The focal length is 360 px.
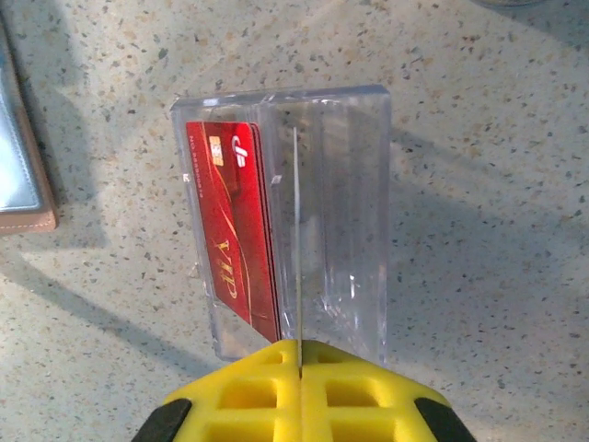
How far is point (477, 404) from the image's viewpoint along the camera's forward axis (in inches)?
8.25

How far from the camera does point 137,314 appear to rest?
0.20 m

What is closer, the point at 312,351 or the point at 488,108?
the point at 312,351

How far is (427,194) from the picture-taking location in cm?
16.7

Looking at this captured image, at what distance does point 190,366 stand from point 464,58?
21.0cm

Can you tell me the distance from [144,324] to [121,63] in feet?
0.44

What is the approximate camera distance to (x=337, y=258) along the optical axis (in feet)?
0.61

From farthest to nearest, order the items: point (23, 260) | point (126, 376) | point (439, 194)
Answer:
point (126, 376), point (23, 260), point (439, 194)

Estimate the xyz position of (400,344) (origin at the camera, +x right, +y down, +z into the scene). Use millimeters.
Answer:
(58, 66, 197)

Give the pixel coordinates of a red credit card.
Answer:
(235, 221)

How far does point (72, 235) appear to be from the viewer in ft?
0.60

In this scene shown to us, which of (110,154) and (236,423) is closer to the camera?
(236,423)

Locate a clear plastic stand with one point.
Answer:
[340,212]

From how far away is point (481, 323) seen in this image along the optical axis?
0.623ft

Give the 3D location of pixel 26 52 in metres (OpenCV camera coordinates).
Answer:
(-0.117, -0.075, 0.154)

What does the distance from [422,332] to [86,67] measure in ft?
0.68

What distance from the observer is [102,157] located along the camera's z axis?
0.17 metres

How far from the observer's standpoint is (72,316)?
20.3 centimetres

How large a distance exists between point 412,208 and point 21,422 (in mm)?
280
